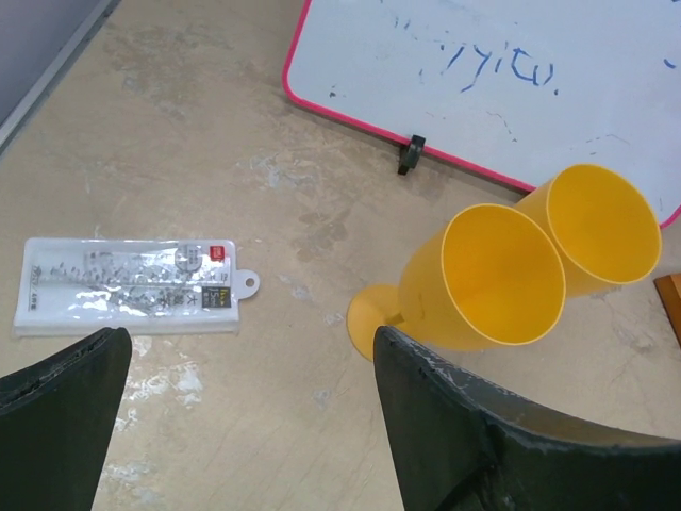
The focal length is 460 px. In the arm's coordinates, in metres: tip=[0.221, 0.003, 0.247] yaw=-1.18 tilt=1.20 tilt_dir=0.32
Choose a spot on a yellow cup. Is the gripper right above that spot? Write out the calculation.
Yellow cup: at (587, 207)
Where the gripper would land: (208, 395)
Error right in the picture ≈ 0.256 m
Error up in the picture ≈ 0.122 m
Picture right, in the arm's axes = (cos(yaw), sin(yaw)) = (cos(-1.18), sin(-1.18)) = (0.381, -0.925)
Picture up, in the arm's axes = (-sin(yaw), cos(yaw)) = (0.925, 0.381)
Move = error right × picture right + error up × picture up = 0.256 × (0.381, -0.925) + 0.122 × (0.925, 0.381) = (0.210, -0.190) m
New position = tip + move = (0.221, 0.003) + (0.210, -0.190) = (0.431, -0.187) m
Length of the move = √(0.210² + (-0.190)²) = 0.283 m
Lined up (within 0.02 m)? 0.283 ≥ 0.02, so no
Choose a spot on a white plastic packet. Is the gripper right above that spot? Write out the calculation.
White plastic packet: at (149, 286)
Where the gripper would land: (208, 395)
Error right in the picture ≈ -0.054 m
Error up in the picture ≈ 0.086 m
Picture right, in the arm's axes = (cos(yaw), sin(yaw)) = (cos(-1.18), sin(-1.18)) = (0.381, -0.925)
Picture up, in the arm's axes = (-sin(yaw), cos(yaw)) = (0.925, 0.381)
Move = error right × picture right + error up × picture up = -0.054 × (0.381, -0.925) + 0.086 × (0.925, 0.381) = (0.059, 0.083) m
New position = tip + move = (0.221, 0.003) + (0.059, 0.083) = (0.280, 0.086) m
Length of the move = √(0.059² + 0.083²) = 0.102 m
Lined up (within 0.02 m)? 0.102 ≥ 0.02, so no
